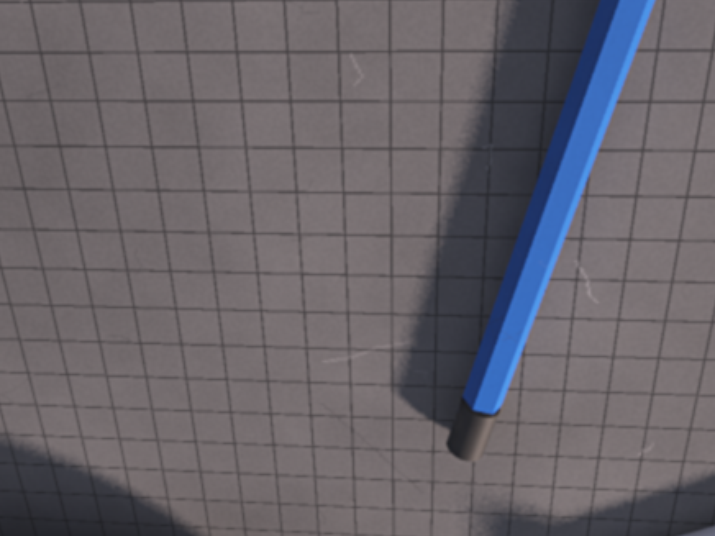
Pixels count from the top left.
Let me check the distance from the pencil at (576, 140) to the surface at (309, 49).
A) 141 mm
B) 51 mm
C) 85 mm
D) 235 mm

B

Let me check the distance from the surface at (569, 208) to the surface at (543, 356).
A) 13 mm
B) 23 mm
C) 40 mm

C

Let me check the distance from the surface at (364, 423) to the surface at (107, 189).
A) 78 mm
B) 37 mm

A

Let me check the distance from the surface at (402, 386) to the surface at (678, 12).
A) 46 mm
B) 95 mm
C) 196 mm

B

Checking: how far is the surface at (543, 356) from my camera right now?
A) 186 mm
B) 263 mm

A

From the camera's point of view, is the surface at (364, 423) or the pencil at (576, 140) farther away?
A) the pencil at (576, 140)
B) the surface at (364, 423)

B

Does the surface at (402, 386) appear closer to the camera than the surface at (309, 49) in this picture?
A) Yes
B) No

B

